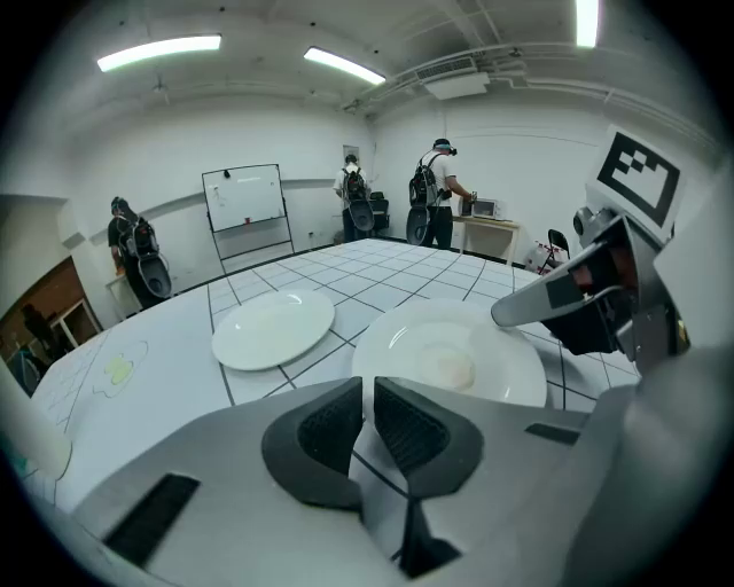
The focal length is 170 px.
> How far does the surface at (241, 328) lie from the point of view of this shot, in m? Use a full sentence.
The distance between the lens and the surface at (241, 328) is 0.19 metres.
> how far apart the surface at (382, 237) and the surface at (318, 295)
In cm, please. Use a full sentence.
The real-world distance between the surface at (382, 237) and the surface at (318, 295) is approximately 428 centimetres.
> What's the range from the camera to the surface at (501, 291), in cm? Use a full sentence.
The surface at (501, 291) is at a depth of 25 centimetres.
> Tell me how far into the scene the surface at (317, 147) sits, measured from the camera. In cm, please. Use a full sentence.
The z-distance from the camera to the surface at (317, 147) is 269 centimetres.
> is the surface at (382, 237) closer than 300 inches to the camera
Yes
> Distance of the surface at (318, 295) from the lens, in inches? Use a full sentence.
The surface at (318, 295) is at a depth of 10 inches.
